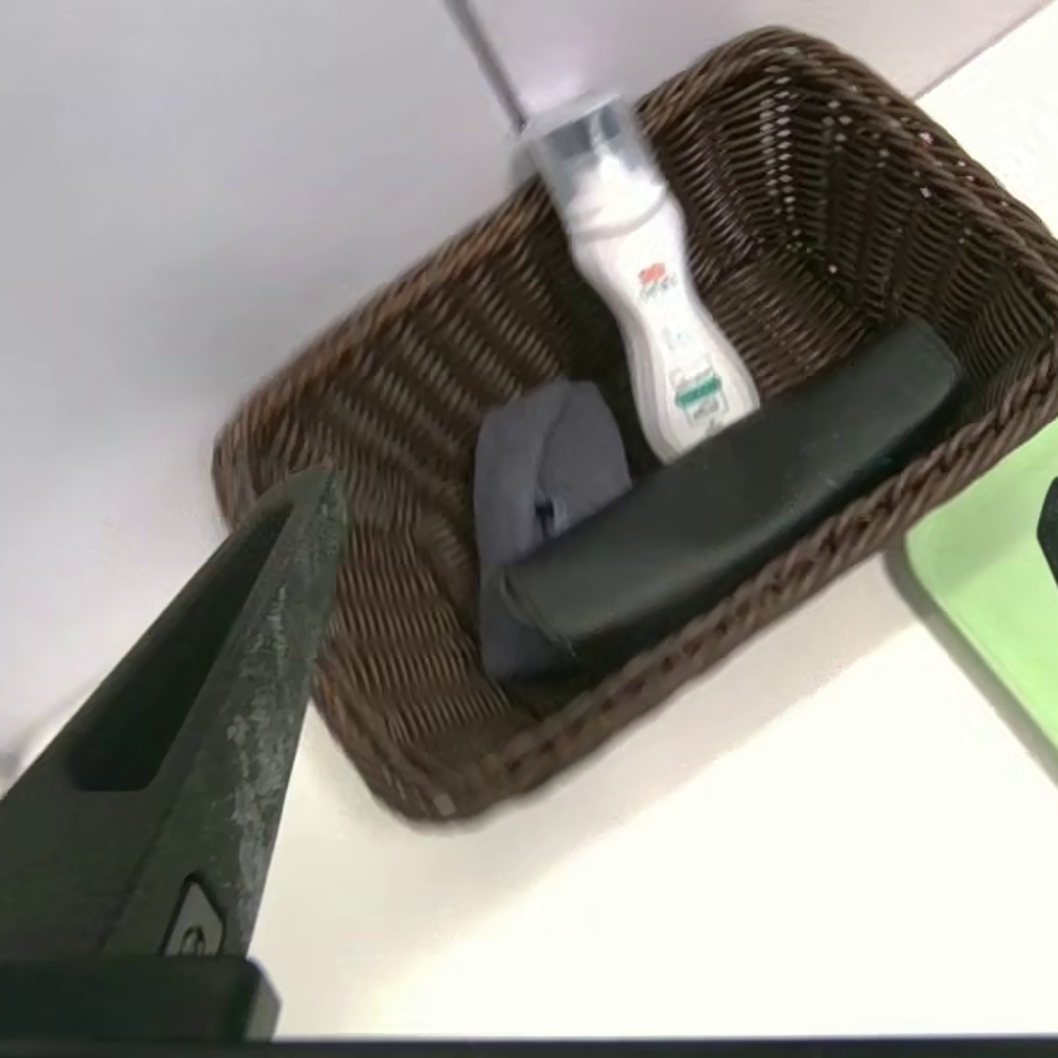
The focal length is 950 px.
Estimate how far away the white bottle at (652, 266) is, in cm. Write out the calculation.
True size ≈ 3.7 cm
Endpoints: (596, 291), (687, 252)
Apparent size = √((687 − 596)² + (291 − 252)²) = 99 px
Depth = focal length × true size ÷ apparent size = 950 × 3.7 ÷ 99 = 35.5 cm
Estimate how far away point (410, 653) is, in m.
0.392
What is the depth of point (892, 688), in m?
0.382
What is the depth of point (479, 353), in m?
0.415
